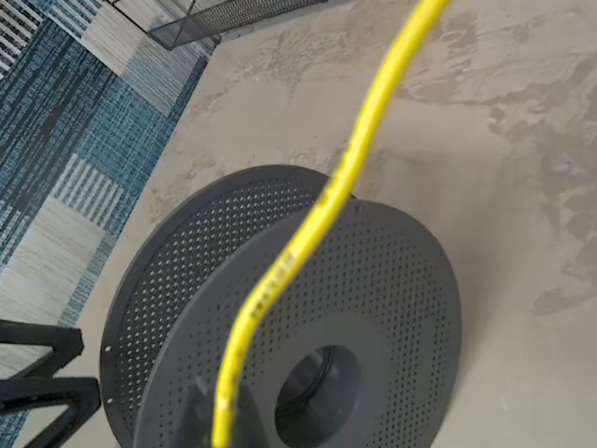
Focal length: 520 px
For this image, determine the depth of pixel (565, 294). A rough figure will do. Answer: It's 348 millimeters away.
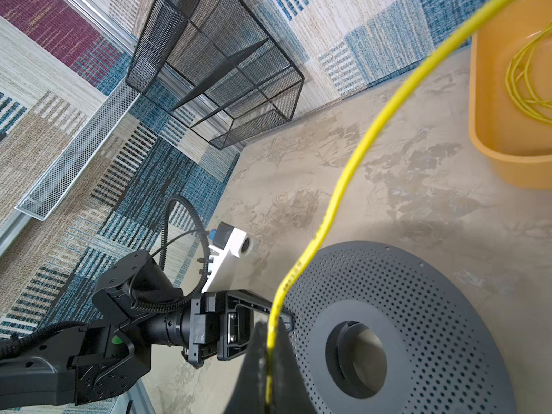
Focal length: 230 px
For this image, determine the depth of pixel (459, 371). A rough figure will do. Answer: It's 167 millimeters away.
